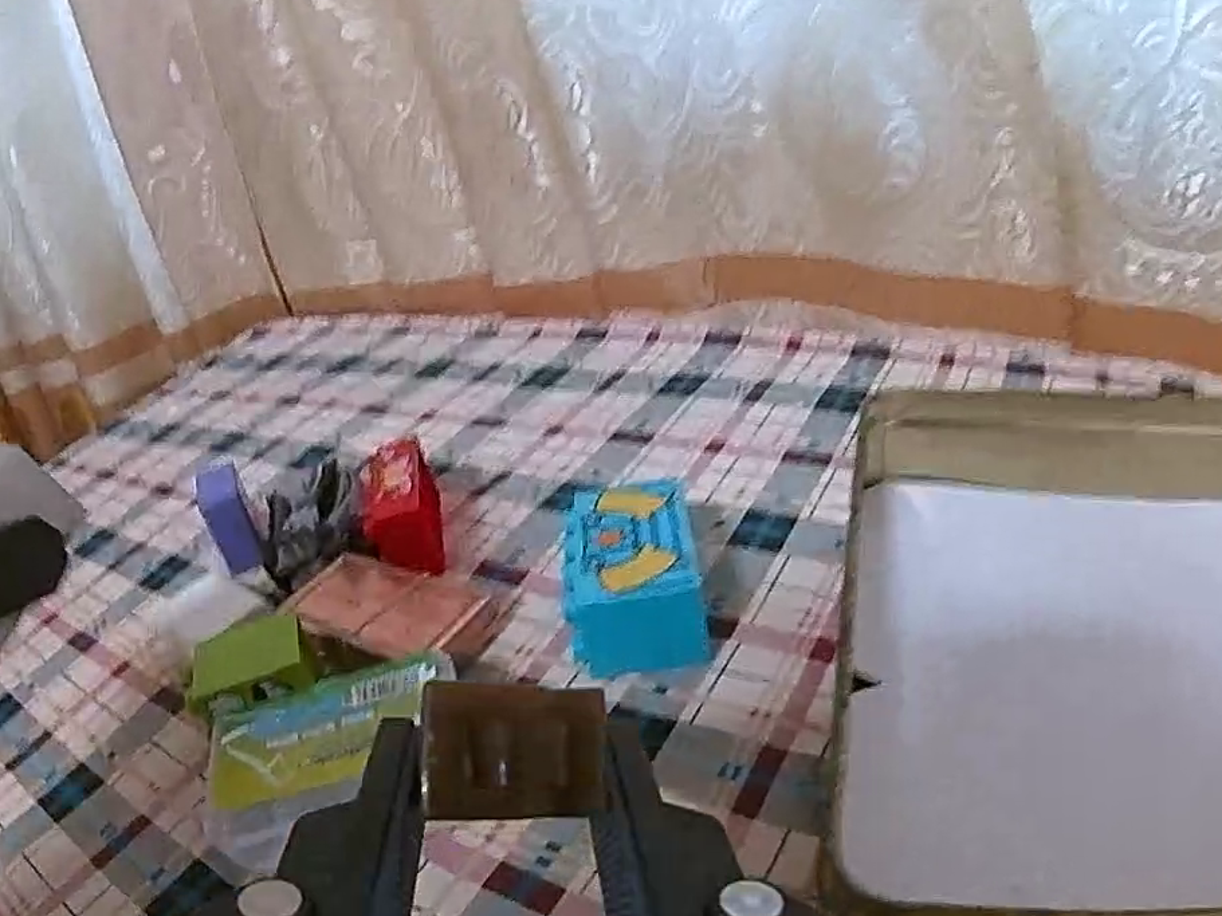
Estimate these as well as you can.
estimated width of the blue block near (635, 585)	4.5 cm.
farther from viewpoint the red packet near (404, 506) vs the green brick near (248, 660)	The red packet.
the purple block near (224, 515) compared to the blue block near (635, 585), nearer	The blue block.
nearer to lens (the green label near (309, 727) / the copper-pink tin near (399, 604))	The green label.
